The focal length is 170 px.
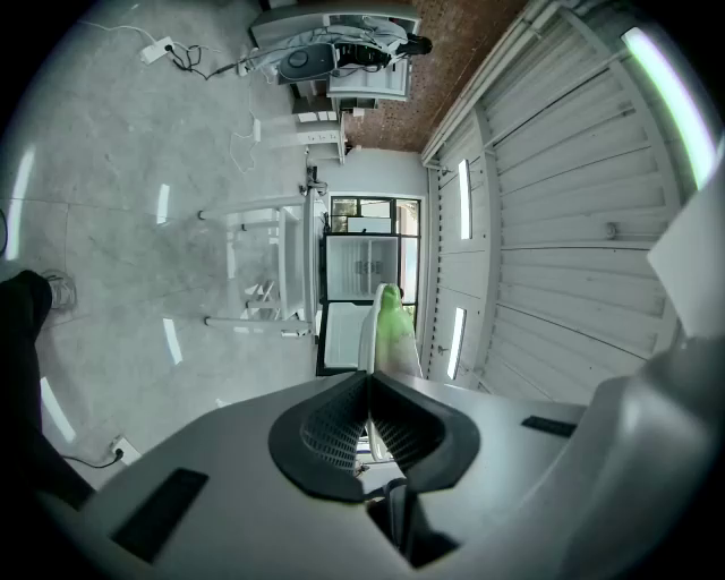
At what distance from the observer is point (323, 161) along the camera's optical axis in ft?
10.945

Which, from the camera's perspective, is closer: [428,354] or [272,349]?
[272,349]

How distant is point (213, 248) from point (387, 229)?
314.8 centimetres

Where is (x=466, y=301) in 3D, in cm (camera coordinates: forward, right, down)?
(282.4, 183.1, 27.7)

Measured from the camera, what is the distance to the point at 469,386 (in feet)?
7.899

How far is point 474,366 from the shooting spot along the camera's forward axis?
227.0 centimetres

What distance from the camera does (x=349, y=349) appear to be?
32.04 inches

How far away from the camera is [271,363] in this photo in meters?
1.687

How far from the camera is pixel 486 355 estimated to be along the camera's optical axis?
87.17 inches

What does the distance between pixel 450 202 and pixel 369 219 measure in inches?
69.34

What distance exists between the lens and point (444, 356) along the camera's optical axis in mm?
3051

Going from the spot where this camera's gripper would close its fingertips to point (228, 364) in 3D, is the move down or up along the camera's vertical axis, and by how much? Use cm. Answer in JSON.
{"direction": "down", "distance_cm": 54.3}

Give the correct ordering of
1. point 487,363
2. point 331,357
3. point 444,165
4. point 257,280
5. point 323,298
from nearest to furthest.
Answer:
point 331,357
point 323,298
point 257,280
point 487,363
point 444,165

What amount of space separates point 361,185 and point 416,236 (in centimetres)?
179.7

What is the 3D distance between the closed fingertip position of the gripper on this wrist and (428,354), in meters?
4.866

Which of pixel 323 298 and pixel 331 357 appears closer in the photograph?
pixel 331 357

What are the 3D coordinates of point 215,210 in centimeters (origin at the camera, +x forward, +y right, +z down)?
(93.4, -105.3, -54.3)

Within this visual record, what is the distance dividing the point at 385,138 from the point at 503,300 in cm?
387.2

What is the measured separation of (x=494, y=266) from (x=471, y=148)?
209.6 cm

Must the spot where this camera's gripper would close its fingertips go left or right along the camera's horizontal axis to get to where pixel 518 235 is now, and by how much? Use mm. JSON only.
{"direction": "right", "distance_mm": 1894}

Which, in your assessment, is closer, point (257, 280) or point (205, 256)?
point (205, 256)

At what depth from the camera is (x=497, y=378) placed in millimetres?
1900

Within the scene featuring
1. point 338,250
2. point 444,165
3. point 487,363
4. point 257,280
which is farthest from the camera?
point 444,165

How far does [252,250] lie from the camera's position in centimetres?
148.2

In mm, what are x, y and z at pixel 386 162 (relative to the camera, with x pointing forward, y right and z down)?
(3487, 526, -2900)

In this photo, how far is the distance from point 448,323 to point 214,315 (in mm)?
3855

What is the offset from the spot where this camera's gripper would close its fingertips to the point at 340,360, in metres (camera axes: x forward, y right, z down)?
(0.660, -0.121, 0.298)
